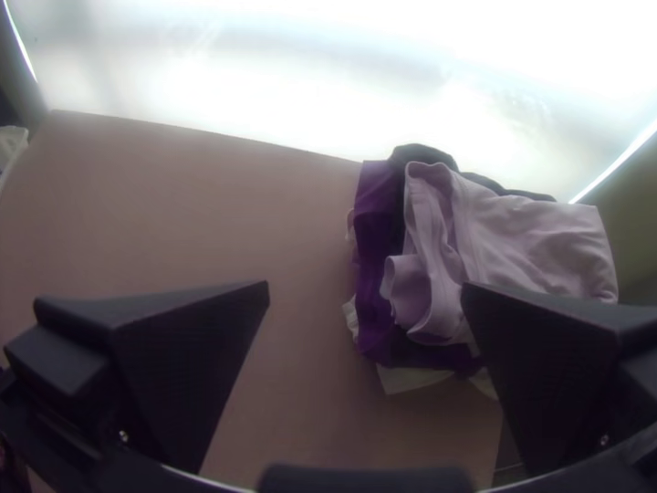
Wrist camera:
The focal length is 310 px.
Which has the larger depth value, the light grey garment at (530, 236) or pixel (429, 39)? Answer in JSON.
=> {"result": "pixel (429, 39)"}
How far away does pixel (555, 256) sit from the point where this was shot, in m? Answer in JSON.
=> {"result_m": 0.299}
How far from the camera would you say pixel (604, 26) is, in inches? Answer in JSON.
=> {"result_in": 10.1}
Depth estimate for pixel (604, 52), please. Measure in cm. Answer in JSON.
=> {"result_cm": 29.8}
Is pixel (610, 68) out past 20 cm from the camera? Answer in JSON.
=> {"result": true}
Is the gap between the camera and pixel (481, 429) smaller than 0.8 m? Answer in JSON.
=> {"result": true}
